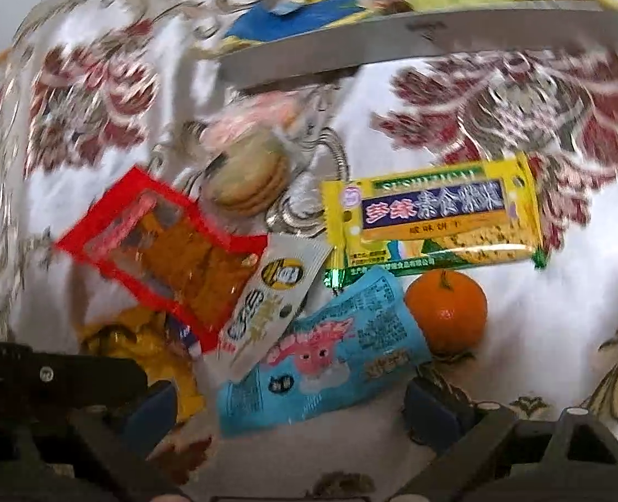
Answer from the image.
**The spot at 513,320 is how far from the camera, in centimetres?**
approx. 15.1 centimetres

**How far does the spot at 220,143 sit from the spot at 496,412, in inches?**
approx. 9.4 inches

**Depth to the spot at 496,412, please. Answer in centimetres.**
approx. 8.6 centimetres

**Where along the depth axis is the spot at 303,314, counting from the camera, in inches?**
approx. 7.3 inches

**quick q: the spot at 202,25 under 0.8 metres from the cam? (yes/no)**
yes

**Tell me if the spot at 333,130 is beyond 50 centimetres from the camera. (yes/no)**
no

